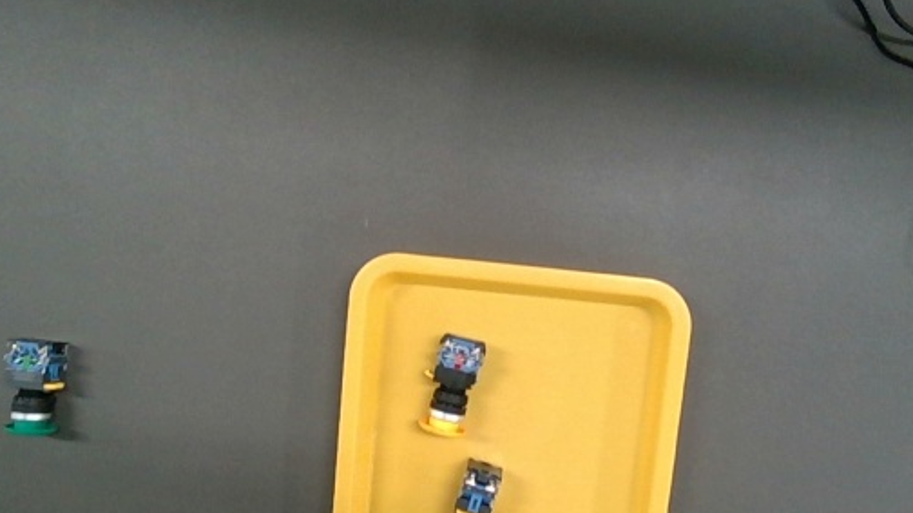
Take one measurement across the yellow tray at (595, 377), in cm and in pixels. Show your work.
True size: about 27.0 cm
Edges: (337, 451), (672, 488)
Apparent size = sqrt((672 - 337)^2 + (488 - 451)^2) = 337 px
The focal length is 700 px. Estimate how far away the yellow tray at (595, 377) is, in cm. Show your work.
Distance = focal length * true size / apparent size = 700 * 27.0 / 337 = 56.1 cm
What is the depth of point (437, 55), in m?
0.56
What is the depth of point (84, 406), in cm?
60.0
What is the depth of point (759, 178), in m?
0.56
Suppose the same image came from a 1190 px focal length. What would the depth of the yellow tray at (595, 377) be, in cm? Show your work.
Distance = focal length * true size / apparent size = 1190 * 27.0 / 337 = 95.3 cm
